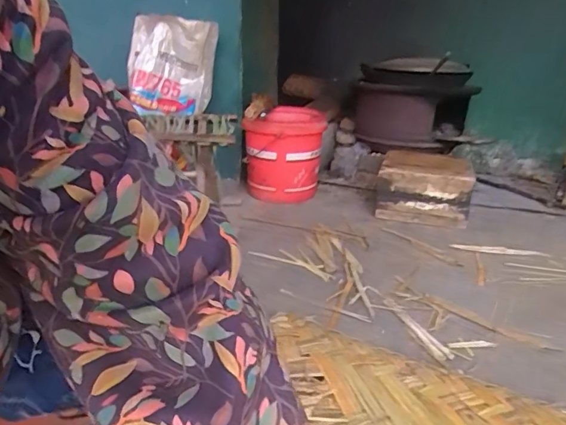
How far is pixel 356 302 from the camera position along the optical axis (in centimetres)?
92.8

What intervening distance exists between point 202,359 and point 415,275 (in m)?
0.835

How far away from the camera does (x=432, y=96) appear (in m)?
1.642

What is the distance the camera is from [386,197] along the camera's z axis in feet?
4.503

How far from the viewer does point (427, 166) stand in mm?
1391

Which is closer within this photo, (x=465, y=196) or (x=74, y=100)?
(x=74, y=100)

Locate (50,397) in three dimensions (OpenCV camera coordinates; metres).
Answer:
(-0.269, 0.214, 0.532)

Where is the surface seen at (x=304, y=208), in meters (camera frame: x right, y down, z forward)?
(0.072, -0.015, 1.566)

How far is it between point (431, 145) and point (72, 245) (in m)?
1.601

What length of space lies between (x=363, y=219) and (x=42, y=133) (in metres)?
1.300

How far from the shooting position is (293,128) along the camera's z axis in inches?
57.85

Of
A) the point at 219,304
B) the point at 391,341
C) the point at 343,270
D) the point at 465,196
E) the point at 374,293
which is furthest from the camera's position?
the point at 465,196

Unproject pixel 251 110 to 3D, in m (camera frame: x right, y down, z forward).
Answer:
(-0.095, -0.311, 1.398)

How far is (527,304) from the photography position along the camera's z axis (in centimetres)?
95.6

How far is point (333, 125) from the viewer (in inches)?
84.09

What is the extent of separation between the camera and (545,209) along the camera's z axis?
1.537 meters

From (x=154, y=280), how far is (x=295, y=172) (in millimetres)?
1264

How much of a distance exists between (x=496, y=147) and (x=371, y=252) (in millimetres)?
1192

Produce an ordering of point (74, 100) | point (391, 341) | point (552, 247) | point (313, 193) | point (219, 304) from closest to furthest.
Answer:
point (74, 100)
point (219, 304)
point (391, 341)
point (552, 247)
point (313, 193)

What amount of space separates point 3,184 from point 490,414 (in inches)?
24.95

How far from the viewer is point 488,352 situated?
0.783 metres

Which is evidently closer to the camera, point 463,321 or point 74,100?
point 74,100

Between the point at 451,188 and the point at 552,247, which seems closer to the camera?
the point at 552,247
